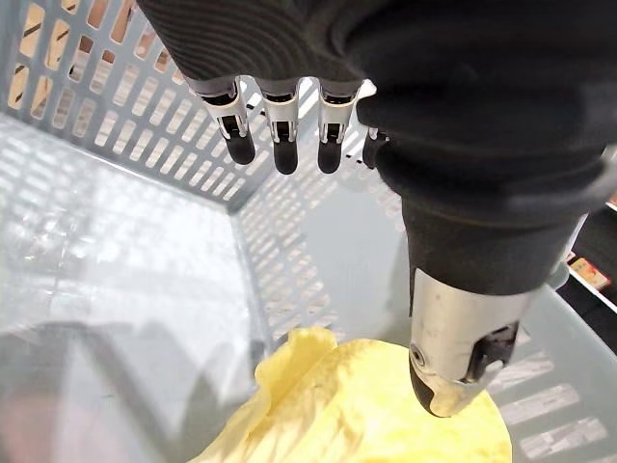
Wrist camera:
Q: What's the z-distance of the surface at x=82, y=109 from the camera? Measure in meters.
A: 0.249 meters
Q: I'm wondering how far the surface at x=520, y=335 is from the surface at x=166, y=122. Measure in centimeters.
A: 31.8 centimeters
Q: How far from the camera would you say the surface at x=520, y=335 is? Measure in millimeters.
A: 151 millimeters
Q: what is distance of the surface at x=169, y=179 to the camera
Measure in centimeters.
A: 31.4 centimeters
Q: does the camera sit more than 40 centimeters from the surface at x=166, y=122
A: no
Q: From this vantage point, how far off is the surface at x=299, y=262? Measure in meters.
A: 0.283 meters
